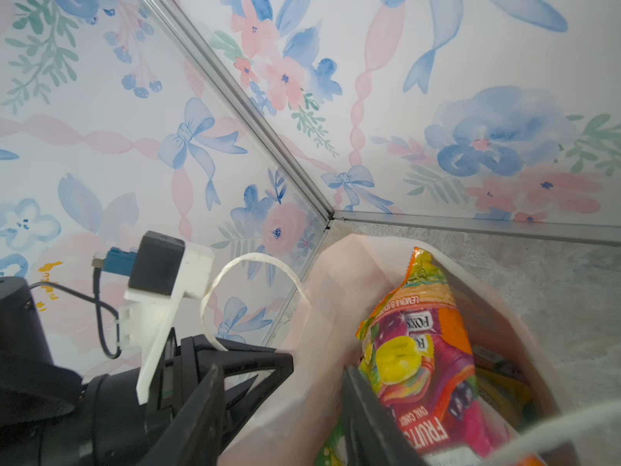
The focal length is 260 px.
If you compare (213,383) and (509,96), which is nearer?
(213,383)

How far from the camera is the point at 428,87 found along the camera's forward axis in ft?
1.20

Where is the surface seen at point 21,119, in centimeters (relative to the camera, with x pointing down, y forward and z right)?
(-15.5, 33.4, -41.9)

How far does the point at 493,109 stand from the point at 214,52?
47.6 centimetres

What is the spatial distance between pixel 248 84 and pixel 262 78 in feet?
0.16

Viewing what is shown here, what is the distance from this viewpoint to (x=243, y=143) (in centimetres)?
58.2

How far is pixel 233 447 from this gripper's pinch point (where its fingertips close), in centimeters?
2.9

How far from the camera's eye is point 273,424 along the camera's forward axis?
217 millimetres

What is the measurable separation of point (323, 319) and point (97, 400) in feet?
0.57

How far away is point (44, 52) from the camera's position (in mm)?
349

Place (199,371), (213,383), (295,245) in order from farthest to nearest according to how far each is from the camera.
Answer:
(295,245), (199,371), (213,383)

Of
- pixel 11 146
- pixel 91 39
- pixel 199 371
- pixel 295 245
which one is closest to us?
pixel 199 371

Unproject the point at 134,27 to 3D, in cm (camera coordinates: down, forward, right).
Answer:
(-33.9, 42.8, -31.0)

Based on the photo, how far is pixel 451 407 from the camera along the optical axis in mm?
156

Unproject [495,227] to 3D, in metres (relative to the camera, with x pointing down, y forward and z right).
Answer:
(-0.008, 0.470, 0.304)

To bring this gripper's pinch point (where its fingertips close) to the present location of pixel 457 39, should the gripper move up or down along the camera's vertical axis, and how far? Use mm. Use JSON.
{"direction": "up", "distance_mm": 252}

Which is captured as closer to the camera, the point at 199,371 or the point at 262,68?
the point at 199,371

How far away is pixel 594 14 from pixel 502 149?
0.15 metres

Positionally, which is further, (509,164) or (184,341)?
(509,164)

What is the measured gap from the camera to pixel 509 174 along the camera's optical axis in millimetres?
409

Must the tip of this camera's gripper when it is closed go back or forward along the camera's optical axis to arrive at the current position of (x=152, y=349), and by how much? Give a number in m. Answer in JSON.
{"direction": "forward", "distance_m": 0.055}

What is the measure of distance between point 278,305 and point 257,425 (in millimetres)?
485

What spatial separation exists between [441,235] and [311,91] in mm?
338

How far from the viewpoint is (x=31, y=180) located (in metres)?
0.34

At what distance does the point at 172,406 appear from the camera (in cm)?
13.9

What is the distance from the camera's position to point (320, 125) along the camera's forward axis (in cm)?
51.7

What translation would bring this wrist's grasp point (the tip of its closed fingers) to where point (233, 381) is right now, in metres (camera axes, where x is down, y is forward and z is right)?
(0.137, 0.249, -0.093)
